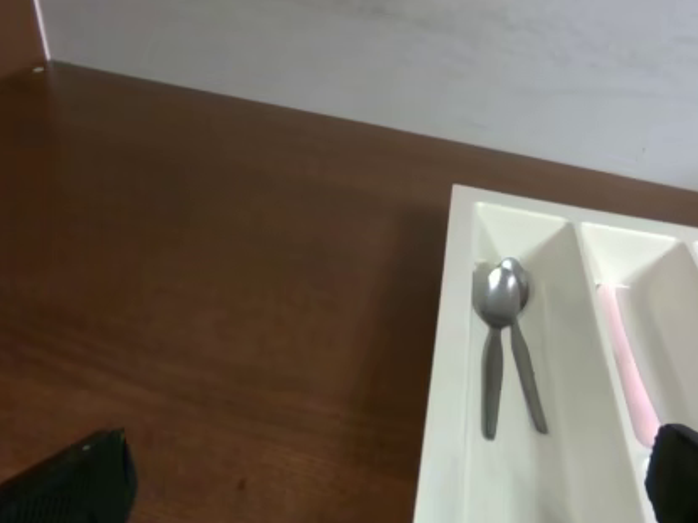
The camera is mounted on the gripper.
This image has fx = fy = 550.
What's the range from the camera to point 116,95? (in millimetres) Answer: 625
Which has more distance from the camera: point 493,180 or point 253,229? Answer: point 493,180
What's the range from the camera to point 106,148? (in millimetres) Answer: 521
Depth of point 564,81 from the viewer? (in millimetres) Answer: 541
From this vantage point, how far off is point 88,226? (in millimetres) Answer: 420
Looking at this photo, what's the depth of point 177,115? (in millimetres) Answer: 595
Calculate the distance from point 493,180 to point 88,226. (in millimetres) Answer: 360
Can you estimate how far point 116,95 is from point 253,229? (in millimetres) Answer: 309
